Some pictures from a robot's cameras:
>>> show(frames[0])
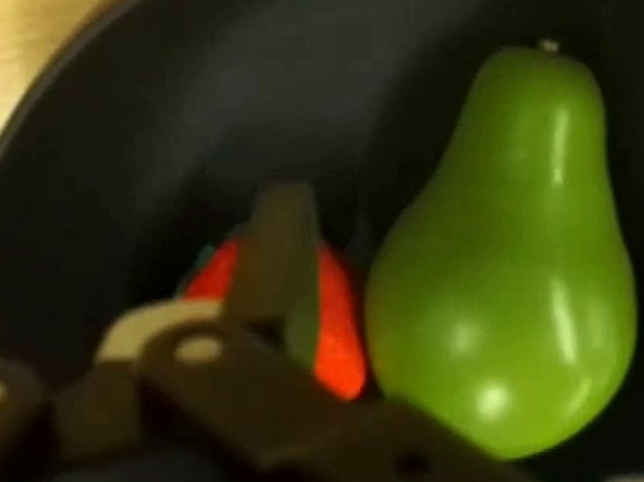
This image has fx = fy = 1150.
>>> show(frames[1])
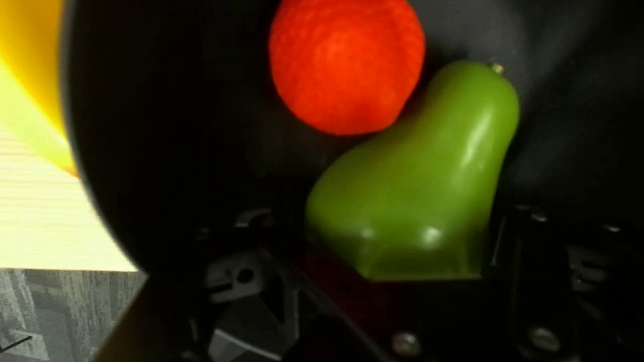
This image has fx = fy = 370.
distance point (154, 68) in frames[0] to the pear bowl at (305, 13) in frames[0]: 4 cm.
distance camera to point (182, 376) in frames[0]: 11 cm.
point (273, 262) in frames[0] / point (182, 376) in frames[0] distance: 3 cm.
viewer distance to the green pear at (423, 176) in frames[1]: 12 cm.
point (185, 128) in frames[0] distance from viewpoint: 29 cm.
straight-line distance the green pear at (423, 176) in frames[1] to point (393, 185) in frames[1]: 1 cm.
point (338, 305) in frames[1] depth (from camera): 8 cm.
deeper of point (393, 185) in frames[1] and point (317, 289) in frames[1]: Point (393, 185) in frames[1].
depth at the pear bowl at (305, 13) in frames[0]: 28 cm.
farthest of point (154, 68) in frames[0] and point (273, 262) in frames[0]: Point (154, 68) in frames[0].
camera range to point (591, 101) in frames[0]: 29 cm.
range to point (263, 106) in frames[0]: 29 cm.
